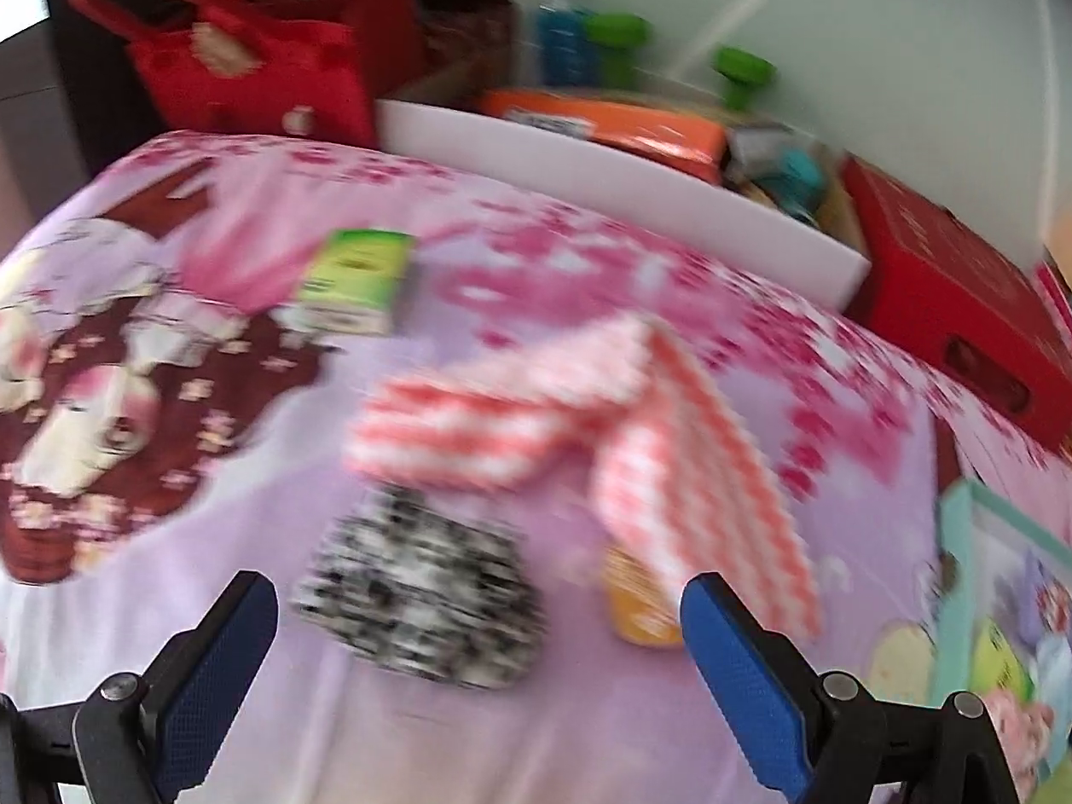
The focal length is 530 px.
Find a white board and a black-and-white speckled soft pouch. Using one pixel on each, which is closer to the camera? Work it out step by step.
White board: at (648, 187), depth ≈ 33.7 cm
Black-and-white speckled soft pouch: at (422, 600), depth ≈ 14.6 cm
Compare the depths: 14.6 < 33.7
Closer to the camera: black-and-white speckled soft pouch
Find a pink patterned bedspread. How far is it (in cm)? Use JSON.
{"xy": [478, 766], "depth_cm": 15.1}
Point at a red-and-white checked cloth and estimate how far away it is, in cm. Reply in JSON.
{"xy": [588, 427], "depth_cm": 19.9}
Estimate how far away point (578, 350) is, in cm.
19.6
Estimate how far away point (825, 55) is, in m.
0.383
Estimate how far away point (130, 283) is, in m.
0.268
